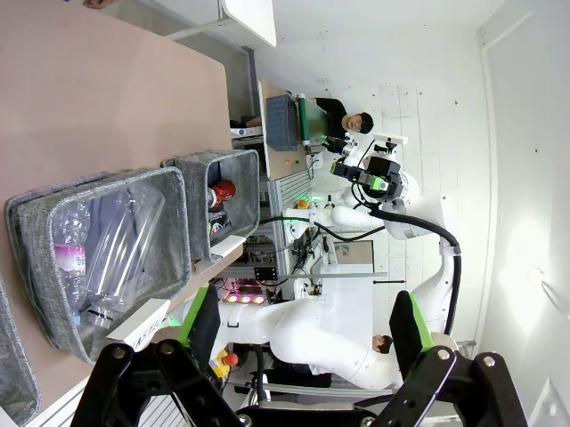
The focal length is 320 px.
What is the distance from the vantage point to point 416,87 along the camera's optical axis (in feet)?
9.201

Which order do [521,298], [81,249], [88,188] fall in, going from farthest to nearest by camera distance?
1. [521,298]
2. [81,249]
3. [88,188]

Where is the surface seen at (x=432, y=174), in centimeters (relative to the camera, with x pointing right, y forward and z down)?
(145.7, 294.6, -42.9)

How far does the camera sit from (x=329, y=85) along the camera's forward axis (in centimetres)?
305.7

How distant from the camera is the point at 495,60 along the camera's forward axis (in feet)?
7.558

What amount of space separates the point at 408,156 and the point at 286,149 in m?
1.608

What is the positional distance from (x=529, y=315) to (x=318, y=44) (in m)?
3.203

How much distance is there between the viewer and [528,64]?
1781mm

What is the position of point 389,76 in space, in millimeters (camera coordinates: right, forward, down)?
(1031, 2854, -1399)

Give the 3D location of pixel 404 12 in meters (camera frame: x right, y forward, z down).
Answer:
(1.102, 2.404, -1.889)

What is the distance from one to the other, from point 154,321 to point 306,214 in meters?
1.620

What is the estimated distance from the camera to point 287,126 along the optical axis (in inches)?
70.22

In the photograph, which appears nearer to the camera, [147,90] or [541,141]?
[147,90]

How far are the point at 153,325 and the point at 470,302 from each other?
353.5cm

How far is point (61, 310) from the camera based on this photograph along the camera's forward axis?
0.304 m

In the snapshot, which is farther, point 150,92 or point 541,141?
point 541,141

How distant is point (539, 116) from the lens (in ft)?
5.887

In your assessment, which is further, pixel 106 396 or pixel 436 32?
pixel 436 32

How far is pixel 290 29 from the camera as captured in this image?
288.5 centimetres

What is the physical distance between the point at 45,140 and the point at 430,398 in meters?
0.505

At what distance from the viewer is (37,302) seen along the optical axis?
0.312 meters

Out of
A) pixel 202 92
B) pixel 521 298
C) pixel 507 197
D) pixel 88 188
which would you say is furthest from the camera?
pixel 507 197

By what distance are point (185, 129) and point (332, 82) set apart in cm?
269.0
